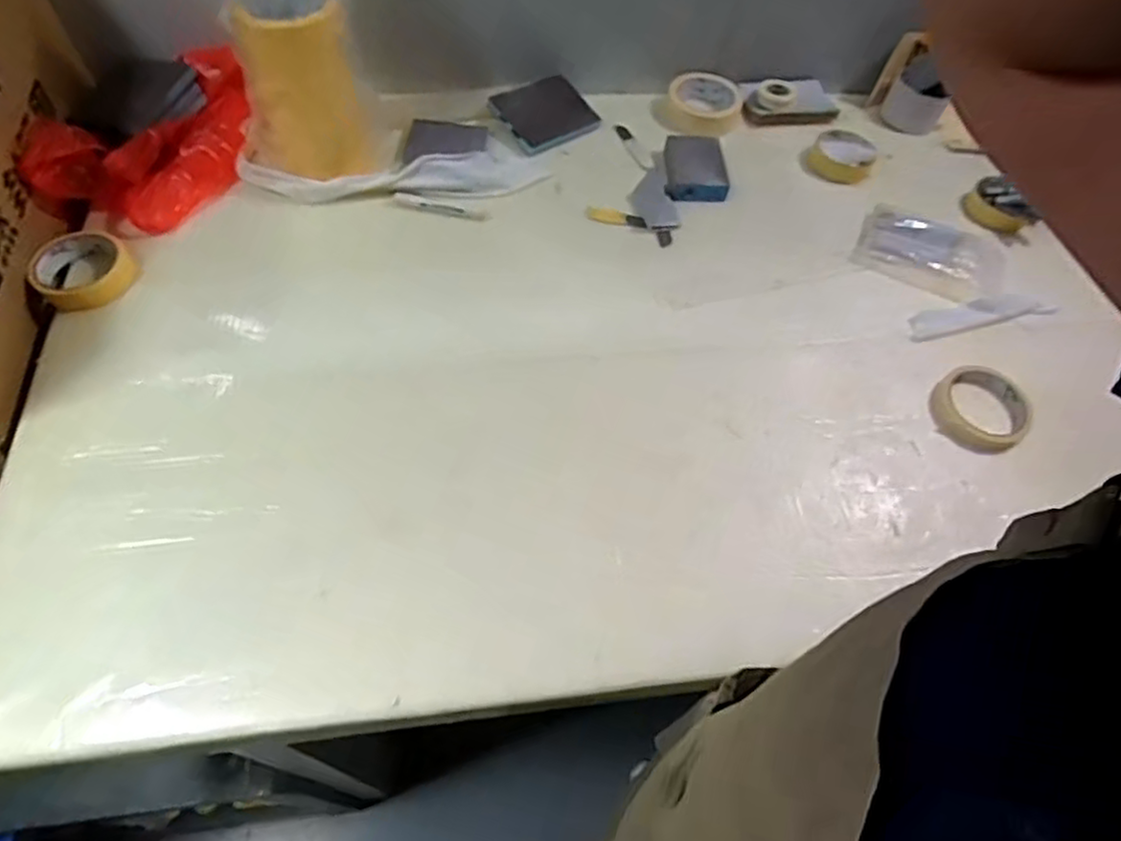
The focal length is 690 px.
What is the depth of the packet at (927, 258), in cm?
77.3
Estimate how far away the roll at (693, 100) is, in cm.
87.2
